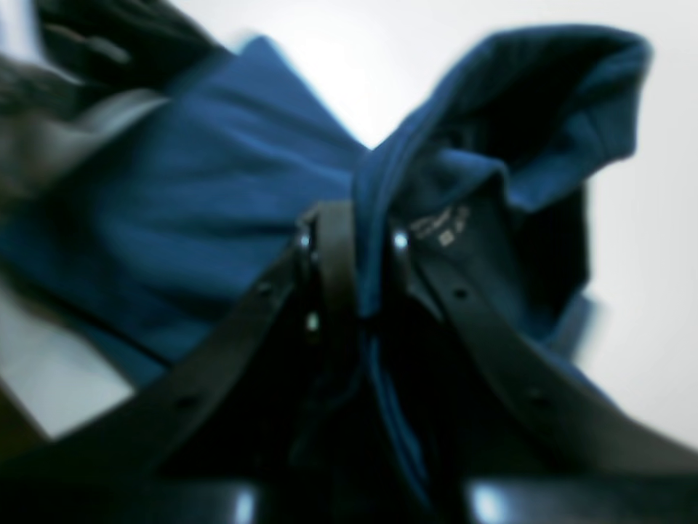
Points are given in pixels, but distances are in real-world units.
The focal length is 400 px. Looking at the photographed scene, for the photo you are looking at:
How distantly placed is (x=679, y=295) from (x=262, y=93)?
0.291m

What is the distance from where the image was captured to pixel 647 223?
265 millimetres

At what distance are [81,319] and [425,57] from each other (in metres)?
0.262

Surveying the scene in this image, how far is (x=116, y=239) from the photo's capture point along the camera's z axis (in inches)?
7.66

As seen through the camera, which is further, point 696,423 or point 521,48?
point 696,423

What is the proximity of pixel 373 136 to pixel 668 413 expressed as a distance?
24.7 cm

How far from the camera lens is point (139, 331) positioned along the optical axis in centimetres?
19.0

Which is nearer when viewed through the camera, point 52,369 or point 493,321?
point 493,321

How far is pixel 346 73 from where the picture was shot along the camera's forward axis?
0.262 meters

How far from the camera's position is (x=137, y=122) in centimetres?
21.0

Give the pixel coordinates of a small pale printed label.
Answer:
(440,221)

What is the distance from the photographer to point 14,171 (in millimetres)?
219

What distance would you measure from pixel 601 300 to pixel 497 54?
194 millimetres

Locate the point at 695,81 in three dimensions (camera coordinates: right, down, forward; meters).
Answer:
(0.278, -0.145, 0.305)

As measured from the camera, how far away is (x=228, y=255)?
19.7 centimetres

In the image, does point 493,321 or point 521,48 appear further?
point 521,48

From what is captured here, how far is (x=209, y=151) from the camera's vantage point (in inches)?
8.18

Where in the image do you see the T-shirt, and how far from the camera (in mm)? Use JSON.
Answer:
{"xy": [205, 211], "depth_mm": 201}

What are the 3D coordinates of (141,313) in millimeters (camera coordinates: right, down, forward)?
(-97, 24, 191)
